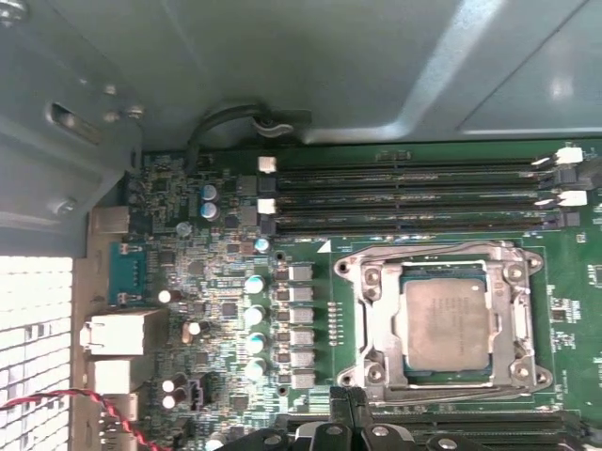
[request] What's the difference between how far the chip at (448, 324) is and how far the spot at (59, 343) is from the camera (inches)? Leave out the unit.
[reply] 1.1
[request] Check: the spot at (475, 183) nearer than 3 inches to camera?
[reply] No.
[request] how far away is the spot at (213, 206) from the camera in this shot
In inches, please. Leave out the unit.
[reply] 7.3
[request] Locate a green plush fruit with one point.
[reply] Not in frame.
